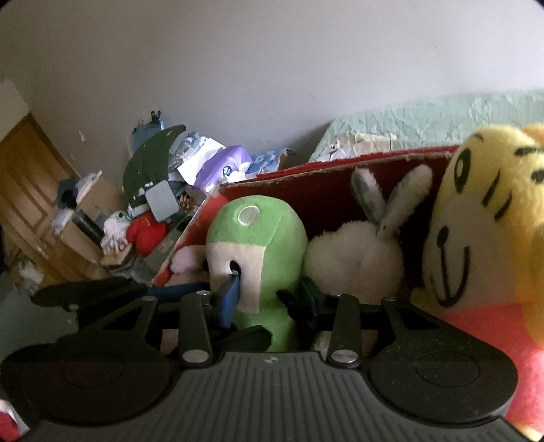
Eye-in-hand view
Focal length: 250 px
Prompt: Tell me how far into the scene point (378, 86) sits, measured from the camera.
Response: about 0.402 m

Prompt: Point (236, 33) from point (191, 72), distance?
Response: about 0.158 m

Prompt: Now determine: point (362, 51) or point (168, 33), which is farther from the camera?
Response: point (168, 33)

